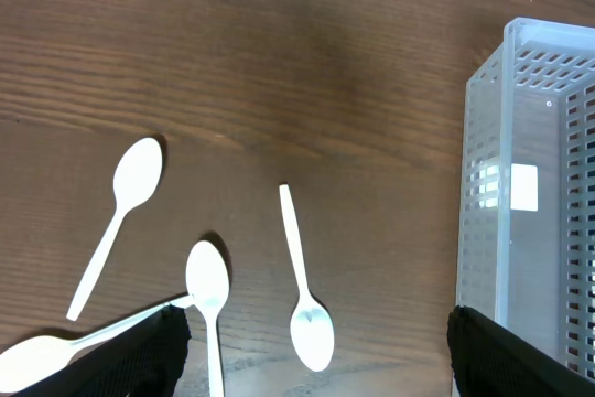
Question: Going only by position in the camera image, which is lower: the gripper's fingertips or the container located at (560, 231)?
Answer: the gripper's fingertips

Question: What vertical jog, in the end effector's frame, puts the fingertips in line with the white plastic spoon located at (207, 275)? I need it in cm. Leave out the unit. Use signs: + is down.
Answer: 12.4

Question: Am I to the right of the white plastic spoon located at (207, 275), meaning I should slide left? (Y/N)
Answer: Y

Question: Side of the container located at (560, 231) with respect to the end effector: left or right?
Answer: right

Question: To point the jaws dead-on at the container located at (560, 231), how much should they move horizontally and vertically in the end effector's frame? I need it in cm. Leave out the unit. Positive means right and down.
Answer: [24.3, 11.0]

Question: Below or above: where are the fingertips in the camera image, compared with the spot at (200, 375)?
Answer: above

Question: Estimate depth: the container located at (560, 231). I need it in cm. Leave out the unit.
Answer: 35.1

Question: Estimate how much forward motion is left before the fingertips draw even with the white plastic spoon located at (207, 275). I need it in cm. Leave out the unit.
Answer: 17.9

